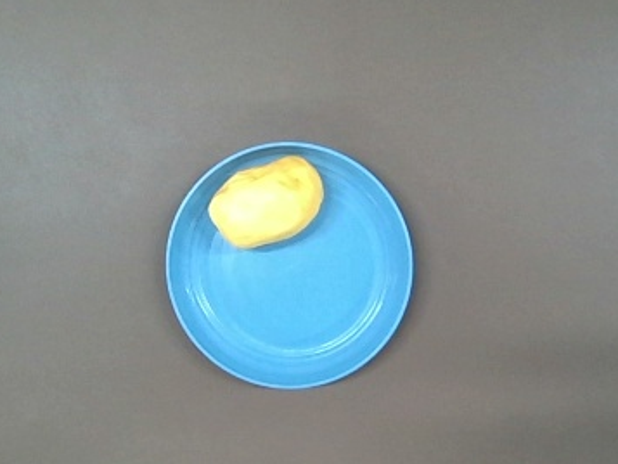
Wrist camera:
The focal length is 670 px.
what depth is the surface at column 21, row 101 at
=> Looks like 0.573 metres.
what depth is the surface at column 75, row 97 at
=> Looks like 0.570 metres.
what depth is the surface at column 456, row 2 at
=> Looks like 0.552 metres.
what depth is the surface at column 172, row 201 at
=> Looks like 0.567 metres.
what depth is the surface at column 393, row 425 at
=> Looks like 0.559 metres.
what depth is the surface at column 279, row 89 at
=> Looks like 0.561 metres.
